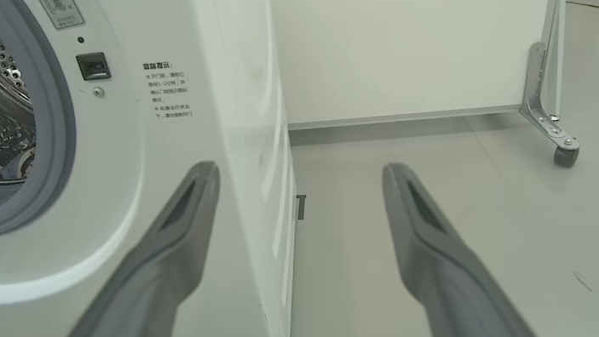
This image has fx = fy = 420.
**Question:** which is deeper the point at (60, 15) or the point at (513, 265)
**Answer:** The point at (513, 265)

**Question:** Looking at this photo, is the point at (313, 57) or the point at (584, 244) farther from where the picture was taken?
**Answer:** The point at (313, 57)

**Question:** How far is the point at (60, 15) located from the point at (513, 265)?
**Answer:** Approximately 699 millimeters

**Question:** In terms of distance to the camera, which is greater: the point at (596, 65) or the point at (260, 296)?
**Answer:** The point at (596, 65)

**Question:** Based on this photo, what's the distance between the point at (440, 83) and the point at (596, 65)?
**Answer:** Approximately 702 millimeters

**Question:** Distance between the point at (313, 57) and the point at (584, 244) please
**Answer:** Approximately 599 millimeters

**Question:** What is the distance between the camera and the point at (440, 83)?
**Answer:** Approximately 936 millimeters

